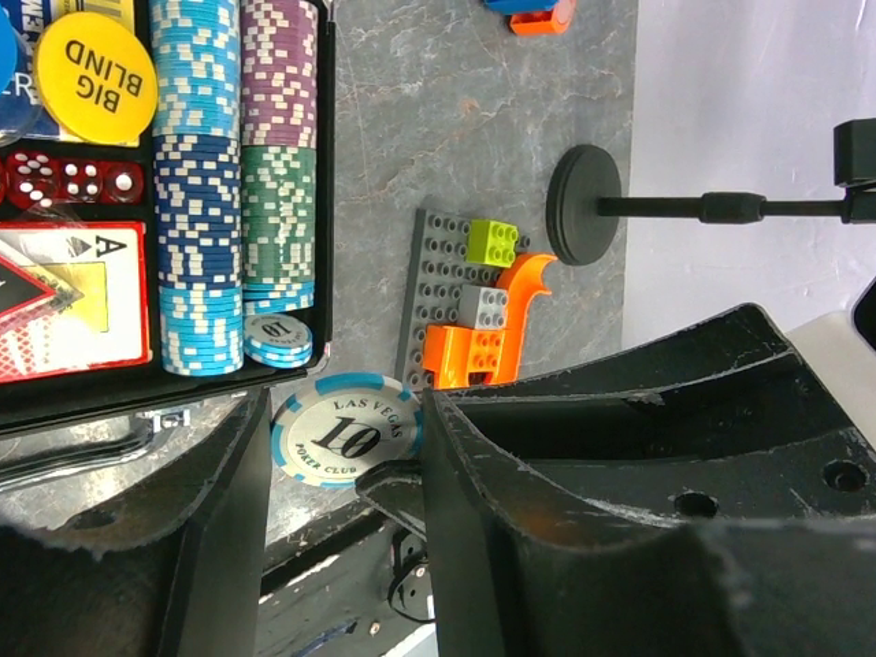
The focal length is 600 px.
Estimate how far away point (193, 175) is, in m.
0.260
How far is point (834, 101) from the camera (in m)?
0.495
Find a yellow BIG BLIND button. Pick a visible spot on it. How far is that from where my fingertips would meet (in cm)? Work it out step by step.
Where the fingertips would meet: at (347, 404), depth ~ 14.9 cm
Yellow BIG BLIND button: at (93, 65), depth ~ 23.4 cm
Ahead = object depth - fingertip depth = 23.4 - 14.9 = 8.5 cm
Right of the fingertips ~ -10.2 cm
Down from the fingertips ~ -12.4 cm
Straight-line distance = sqrt(ahead**2 + right**2 + down**2) = sqrt(8.5**2 + (-10.2)**2 + (-12.4)**2) = 18.2 cm
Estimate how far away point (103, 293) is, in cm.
25.9
